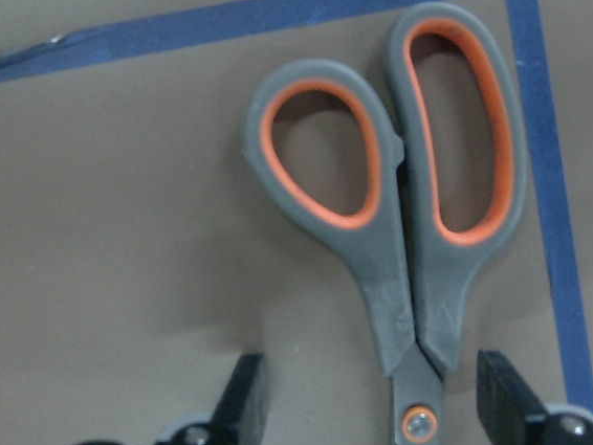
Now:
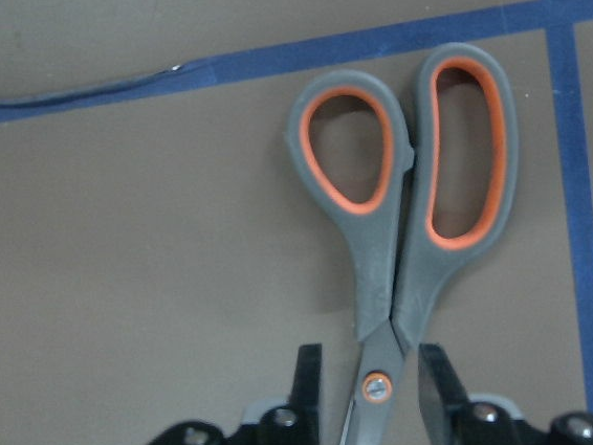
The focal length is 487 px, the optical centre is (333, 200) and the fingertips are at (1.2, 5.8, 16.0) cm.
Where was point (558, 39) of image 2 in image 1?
[519, 1]
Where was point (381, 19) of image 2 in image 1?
out of view
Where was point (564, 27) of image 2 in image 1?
out of view
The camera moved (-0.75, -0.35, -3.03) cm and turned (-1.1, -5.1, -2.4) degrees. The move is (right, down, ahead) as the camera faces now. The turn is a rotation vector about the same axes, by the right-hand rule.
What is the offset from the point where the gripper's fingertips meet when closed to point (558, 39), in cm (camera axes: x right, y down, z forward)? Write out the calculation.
Same point in image 1: (519, 1)
Lens distortion: small
Without the rotation = (519, 1) rotated by (1.1, 5.1, 2.4) degrees = (581, -9)
Shift in y = -9 - 39 = -48 px
Pixels from centre = -9 - 200 = -209 px
Depth = (focal length · move down - pixels from centre · move ahead) / shift = (487 · (-0.35) - (-209) · (-3.03)) / (-48) = (-170.45 - 633.27) / (-48) = -803.72 / (-48) = 16.7 cm
Right of the camera = (x - centre x) · depth / focal length = (558 - 333) · 16.7 / 487 = 7.7 cm
Down from the camera = (y - centre y) · depth / focal length = (39 - 200) · 16.7 / 487 = -5.5 cm
From the fingertips = (right, down, depth) - fingertips = (7.7, -5.5, 16.7) - (1.2, 5.8, 16.0) = (6.5, -11.3, 0.7) cm
Between the fingers? no
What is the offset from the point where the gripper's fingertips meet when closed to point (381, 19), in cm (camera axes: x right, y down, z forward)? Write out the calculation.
Same point in image 1: out of view, so can't triangulate
Depth by eye ≈ 16.7 cm
Right of the camera = (x - centre x) · depth / focal length = (381 - 333) · 16.7 / 487 = 1.6 cm
Down from the camera = (y - centre y) · depth / focal length = (19 - 200) · 16.7 / 487 = -6.2 cm
From the fingertips = (right, down, depth) - fingertips = (1.6, -6.2, 16.7) - (1.2, 5.8, 16.0) = (0.4, -12.0, 0.7) cm
Between the fingers? no
